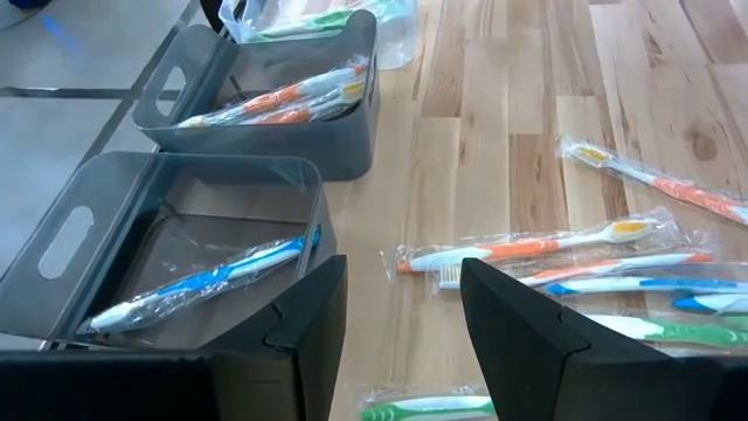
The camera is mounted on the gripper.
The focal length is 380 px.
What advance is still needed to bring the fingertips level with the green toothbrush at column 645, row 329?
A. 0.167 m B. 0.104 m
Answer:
B
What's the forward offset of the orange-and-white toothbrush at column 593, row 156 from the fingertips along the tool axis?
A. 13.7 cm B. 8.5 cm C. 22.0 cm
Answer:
C
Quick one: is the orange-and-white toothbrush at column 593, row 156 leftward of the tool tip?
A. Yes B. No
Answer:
B
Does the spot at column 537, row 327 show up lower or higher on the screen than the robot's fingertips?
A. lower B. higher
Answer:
A
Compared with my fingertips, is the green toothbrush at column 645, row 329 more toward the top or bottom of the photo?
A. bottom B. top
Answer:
A
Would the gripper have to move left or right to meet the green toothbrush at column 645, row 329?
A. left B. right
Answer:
B
